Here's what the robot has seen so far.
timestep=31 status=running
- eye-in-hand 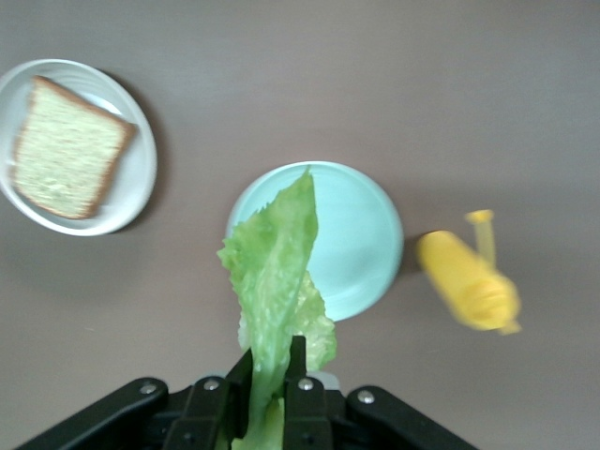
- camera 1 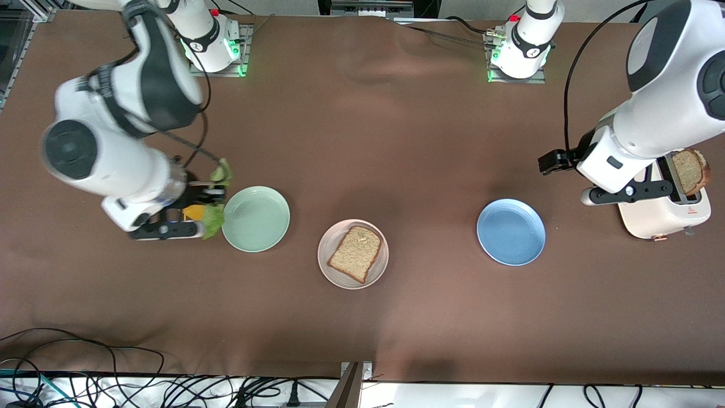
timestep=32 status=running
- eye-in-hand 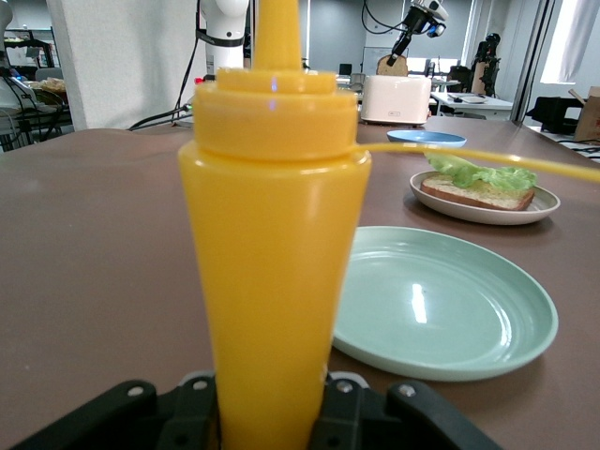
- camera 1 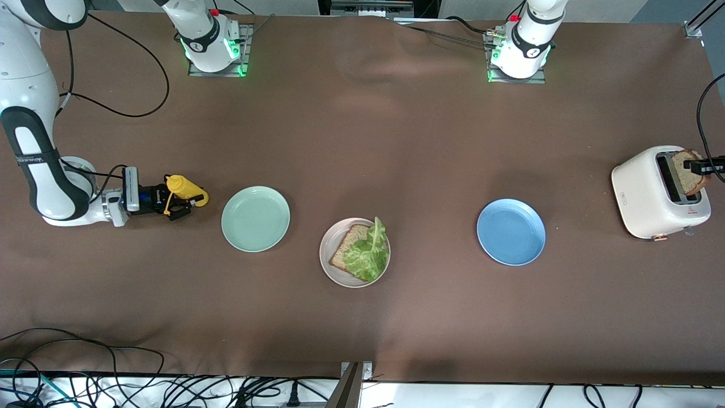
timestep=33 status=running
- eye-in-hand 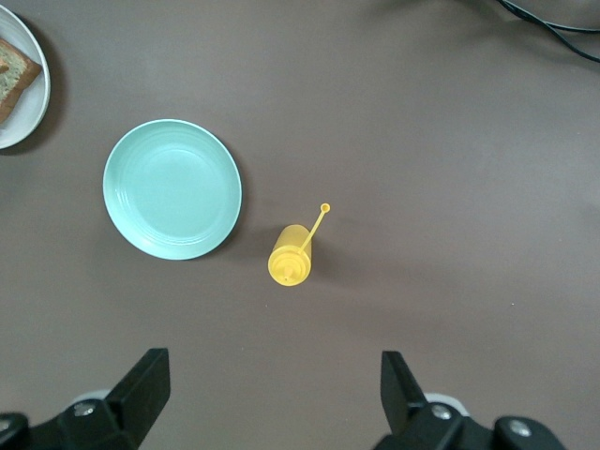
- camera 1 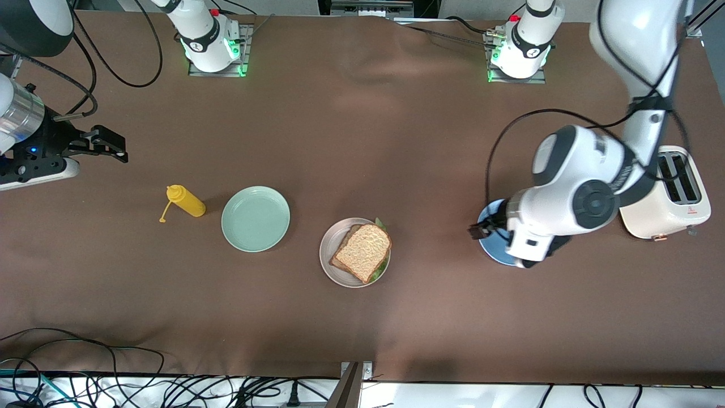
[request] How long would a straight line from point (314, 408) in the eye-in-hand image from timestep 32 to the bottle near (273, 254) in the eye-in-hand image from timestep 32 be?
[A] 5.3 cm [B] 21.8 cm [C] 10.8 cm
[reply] A
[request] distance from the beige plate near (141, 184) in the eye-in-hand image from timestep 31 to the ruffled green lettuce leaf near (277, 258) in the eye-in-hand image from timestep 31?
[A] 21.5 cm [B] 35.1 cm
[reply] B
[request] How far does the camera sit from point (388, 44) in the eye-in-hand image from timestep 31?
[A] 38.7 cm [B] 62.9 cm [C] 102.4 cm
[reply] A
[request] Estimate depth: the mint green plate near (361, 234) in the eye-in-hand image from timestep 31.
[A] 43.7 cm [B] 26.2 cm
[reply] A
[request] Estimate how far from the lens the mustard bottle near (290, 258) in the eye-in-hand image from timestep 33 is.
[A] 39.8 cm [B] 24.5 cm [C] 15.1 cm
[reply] A
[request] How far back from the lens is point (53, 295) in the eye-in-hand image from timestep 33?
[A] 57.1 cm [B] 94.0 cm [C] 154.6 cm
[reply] A
